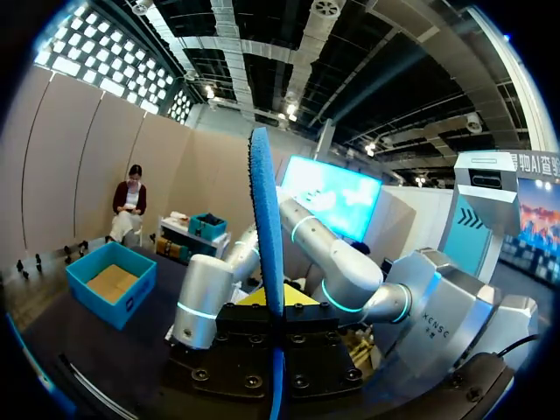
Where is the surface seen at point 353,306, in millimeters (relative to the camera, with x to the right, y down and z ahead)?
(162, 201, 344)

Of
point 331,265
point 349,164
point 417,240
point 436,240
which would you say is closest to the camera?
point 331,265

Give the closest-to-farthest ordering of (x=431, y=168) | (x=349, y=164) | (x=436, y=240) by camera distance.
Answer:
(x=436, y=240), (x=431, y=168), (x=349, y=164)

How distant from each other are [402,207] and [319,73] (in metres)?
3.879

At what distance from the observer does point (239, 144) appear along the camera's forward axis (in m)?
2.331

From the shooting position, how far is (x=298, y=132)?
6.767 metres

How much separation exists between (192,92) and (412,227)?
8093mm

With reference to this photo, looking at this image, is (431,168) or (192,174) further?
(431,168)

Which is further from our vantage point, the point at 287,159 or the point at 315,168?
the point at 287,159

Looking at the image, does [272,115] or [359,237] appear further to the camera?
[272,115]

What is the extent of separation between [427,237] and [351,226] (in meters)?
1.676

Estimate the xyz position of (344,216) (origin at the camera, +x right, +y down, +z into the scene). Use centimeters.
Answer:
(66.5, 2.1, 179.2)

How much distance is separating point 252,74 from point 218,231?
503.6 cm

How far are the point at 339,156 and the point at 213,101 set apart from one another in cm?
554.7

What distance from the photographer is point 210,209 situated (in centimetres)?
244.9

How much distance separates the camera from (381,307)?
0.381m

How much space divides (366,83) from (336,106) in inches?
67.50

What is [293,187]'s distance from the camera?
204.9 centimetres

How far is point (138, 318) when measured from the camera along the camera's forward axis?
0.492 metres

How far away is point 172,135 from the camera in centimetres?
216.8

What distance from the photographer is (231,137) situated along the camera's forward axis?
2.333 metres

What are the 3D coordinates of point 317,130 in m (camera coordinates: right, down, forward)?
(1.520, -3.289, 6.647)

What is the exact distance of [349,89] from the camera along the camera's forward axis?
3.913 metres
